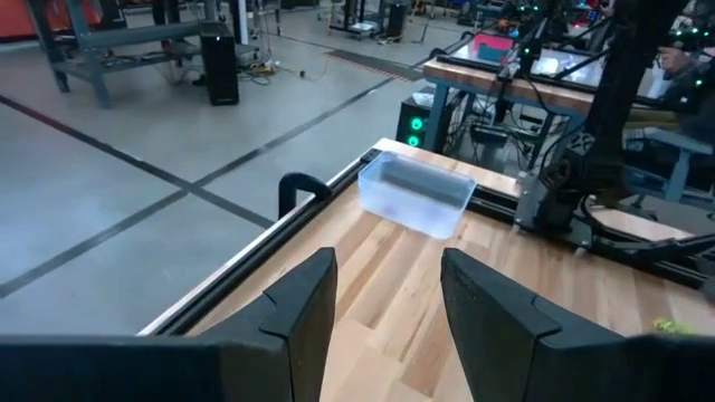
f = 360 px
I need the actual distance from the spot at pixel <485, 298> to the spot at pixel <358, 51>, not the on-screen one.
about 5.56 meters
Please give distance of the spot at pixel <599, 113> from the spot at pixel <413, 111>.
about 1.72 meters
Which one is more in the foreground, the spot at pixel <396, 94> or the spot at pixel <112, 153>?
the spot at pixel <112, 153>
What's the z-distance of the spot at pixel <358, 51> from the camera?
about 5.18 meters
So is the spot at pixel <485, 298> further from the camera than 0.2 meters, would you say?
no
